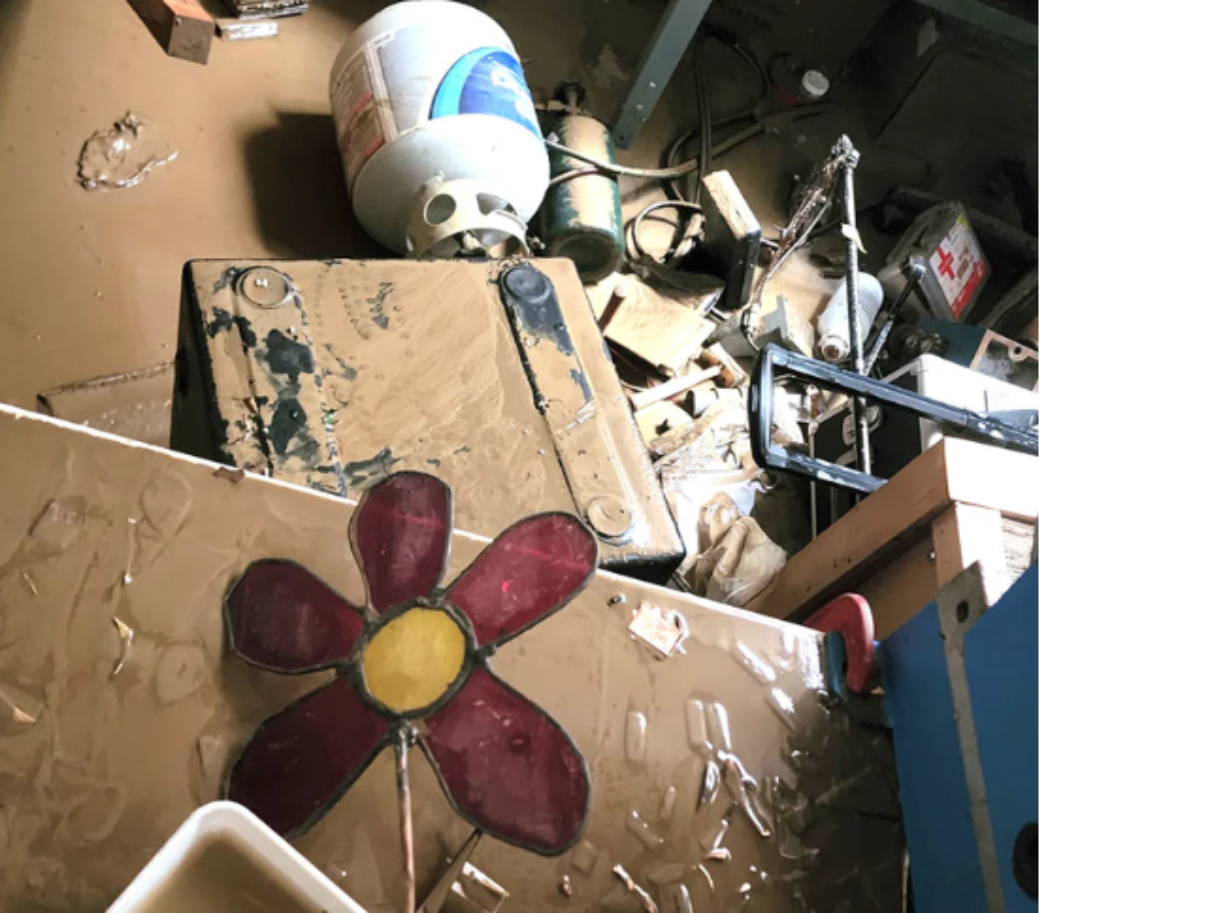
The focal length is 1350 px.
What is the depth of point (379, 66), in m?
1.746
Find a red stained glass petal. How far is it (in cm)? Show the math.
Pixel: (509, 766)
Edges: (453, 698), (573, 844)
Size in pixels = sqrt((573 - 453)^2 + (844 - 698)^2) = 189 px
Physical size: about 14.3 cm
Distance = focal length * physical size / size in pixels = 1350 * 14.3 / 189 = 102.1 cm
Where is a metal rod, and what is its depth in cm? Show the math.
Pixel: (856, 298)
Edges: (845, 136), (864, 472)
Size in pixels = sqrt((864 - 845)^2 + (472 - 136)^2) = 337 px
Physical size: about 45.1 cm
Distance = focal length * physical size / size in pixels = 1350 * 45.1 / 337 = 180.7 cm
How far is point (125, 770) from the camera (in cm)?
101.6
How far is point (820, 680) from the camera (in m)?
1.145
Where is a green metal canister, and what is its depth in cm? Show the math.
Pixel: (583, 200)
Edges: (573, 114), (592, 282)
Size in pixels = sqrt((592 - 573)^2 + (282 - 114)^2) = 169 px
Physical size: about 24.1 cm
Distance = focal length * physical size / size in pixels = 1350 * 24.1 / 169 = 192.5 cm
